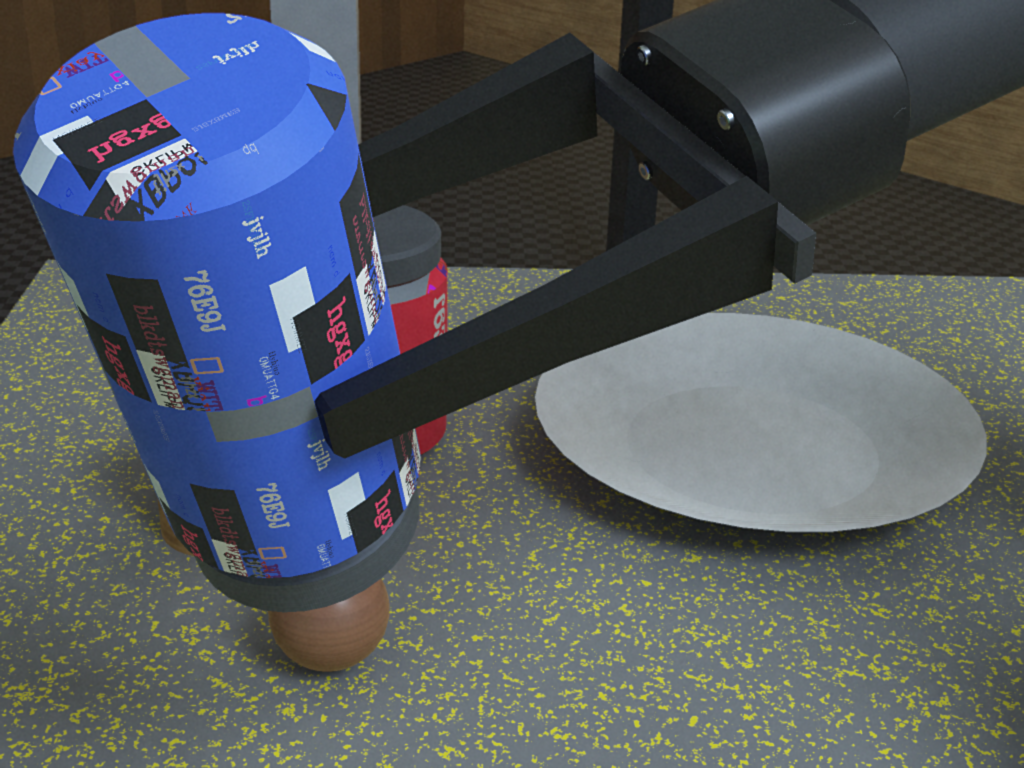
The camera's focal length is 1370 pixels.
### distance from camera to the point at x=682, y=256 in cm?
30.3

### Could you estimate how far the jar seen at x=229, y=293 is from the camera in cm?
25.8

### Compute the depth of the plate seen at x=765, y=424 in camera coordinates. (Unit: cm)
64.9

